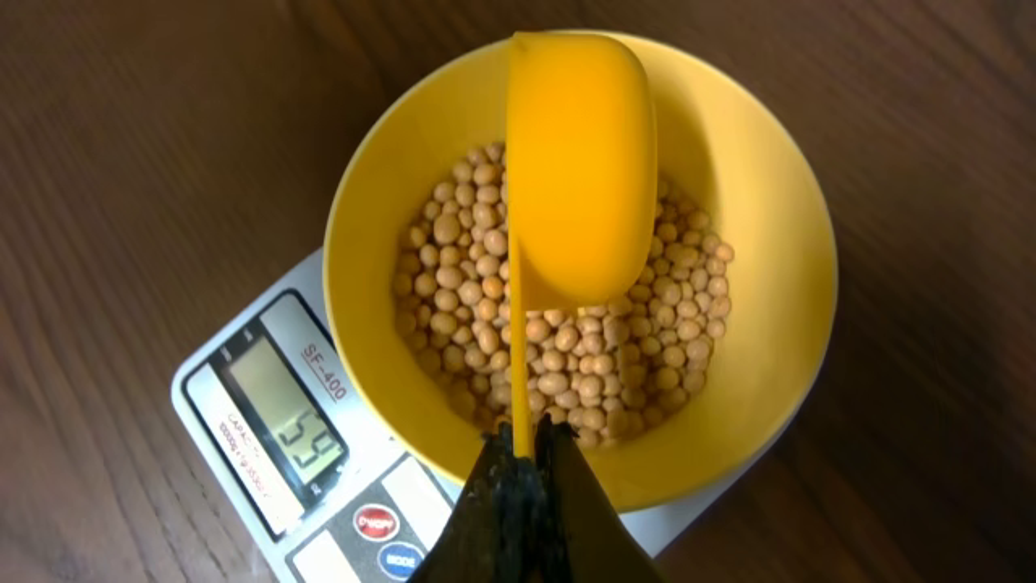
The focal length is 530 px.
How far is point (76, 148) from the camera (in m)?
0.236
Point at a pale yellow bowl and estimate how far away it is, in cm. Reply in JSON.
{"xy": [732, 159], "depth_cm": 13.8}
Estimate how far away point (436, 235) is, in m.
0.155
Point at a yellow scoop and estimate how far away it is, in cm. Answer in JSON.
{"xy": [580, 110], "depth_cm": 10.5}
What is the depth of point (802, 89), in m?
0.226
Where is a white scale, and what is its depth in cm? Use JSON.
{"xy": [343, 504], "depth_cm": 17.0}
